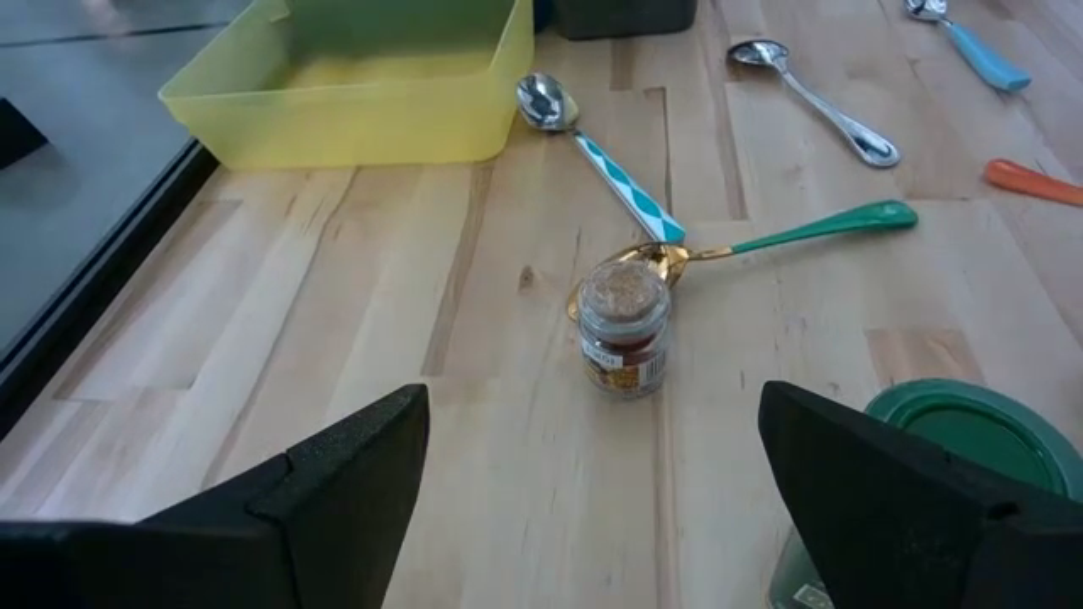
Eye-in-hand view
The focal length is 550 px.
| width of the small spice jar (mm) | 37 |
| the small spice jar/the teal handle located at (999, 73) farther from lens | teal handle |
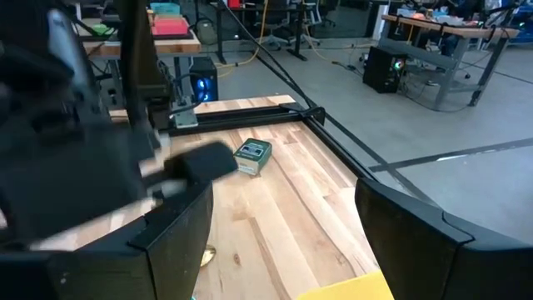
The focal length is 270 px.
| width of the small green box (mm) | 62 |
